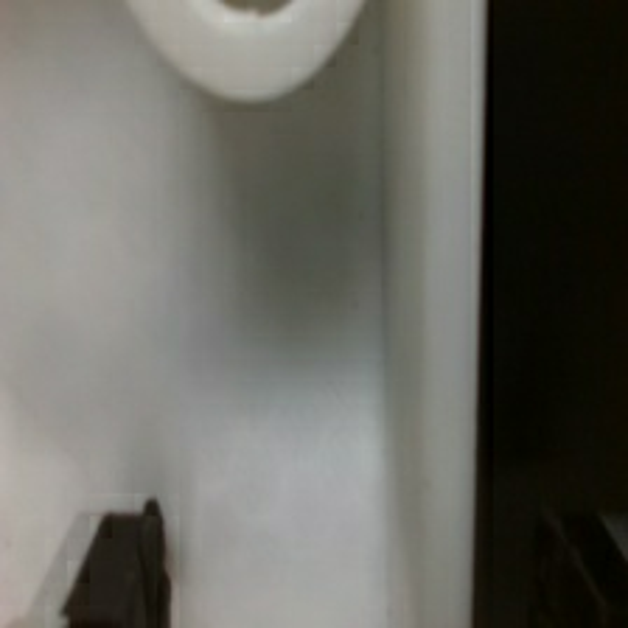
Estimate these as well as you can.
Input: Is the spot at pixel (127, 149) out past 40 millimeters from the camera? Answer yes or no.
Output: Yes
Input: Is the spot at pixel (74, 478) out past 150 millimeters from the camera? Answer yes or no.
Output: No
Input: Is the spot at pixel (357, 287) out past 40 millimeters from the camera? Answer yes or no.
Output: Yes
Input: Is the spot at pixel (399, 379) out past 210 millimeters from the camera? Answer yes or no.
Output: No
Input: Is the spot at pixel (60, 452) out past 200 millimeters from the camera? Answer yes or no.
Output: No
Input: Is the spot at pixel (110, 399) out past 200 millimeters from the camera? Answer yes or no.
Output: No
